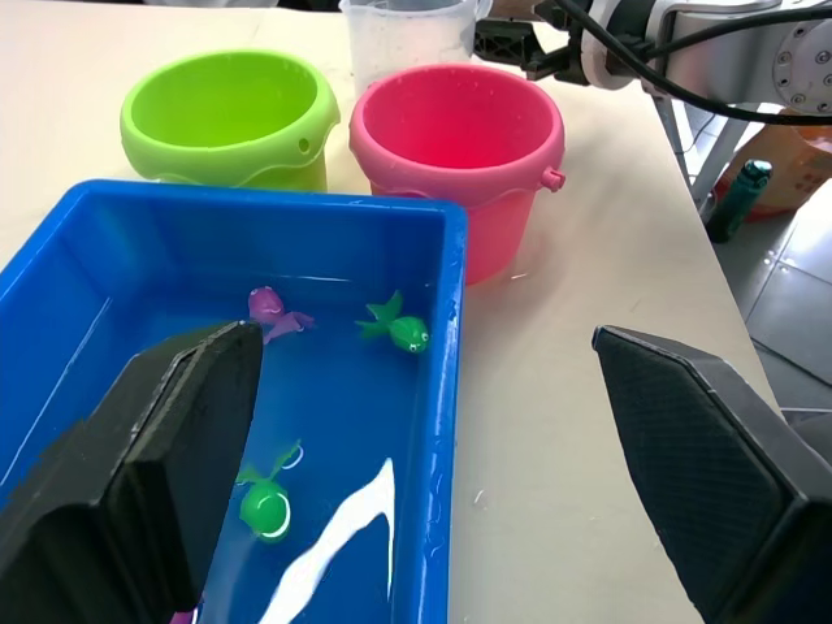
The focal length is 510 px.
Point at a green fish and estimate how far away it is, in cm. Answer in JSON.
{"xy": [408, 332], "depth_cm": 24.6}
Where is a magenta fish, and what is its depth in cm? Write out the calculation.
Location: (267, 311)
Edge pixels: (271, 288), (286, 331)
Span in pixels = √((286 − 271)² + (331 − 288)²) = 46 px
Actual span ≈ 2.4 cm
Distance = focal length × actual span / span in pixels = 510 × 2.4 / 46 = 26.6 cm
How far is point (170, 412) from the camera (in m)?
0.06
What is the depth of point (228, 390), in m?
0.08
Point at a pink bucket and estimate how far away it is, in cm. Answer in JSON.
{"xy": [469, 135], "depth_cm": 31.3}
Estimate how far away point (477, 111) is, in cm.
30.5
